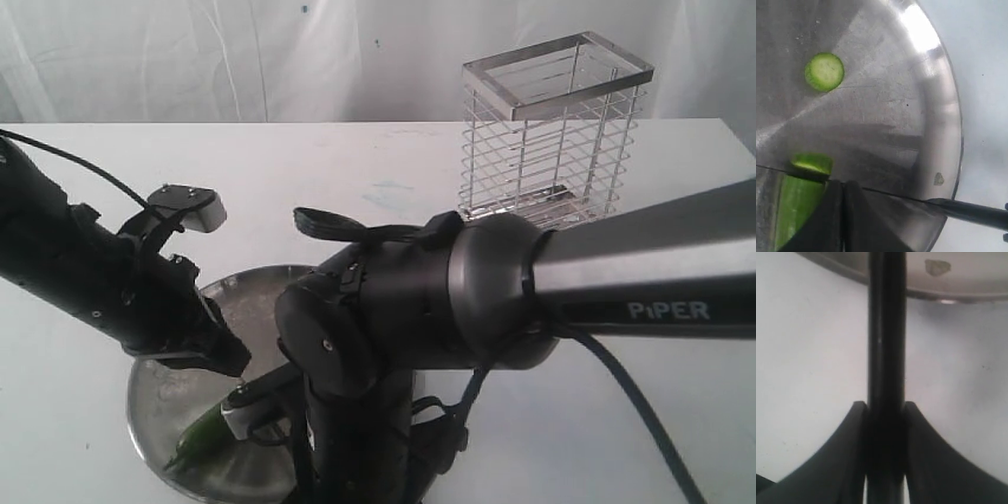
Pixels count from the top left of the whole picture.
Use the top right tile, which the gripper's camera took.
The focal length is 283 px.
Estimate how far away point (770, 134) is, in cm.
16.9
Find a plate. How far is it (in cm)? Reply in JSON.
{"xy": [944, 132], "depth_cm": 21.6}
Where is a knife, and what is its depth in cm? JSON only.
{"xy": [898, 198], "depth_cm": 19.3}
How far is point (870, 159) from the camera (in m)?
0.191
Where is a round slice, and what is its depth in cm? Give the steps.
Position in the image: (824, 71)
Edge pixels: (811, 58), (838, 85)
Span in pixels = √((838 - 811)² + (85 - 58)²) = 38 px
Actual span ≈ 2.4 cm
Distance from the camera = focal length × actual span / span in pixels = 283 × 2.4 / 38 = 17.9 cm
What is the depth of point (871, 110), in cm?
19.6
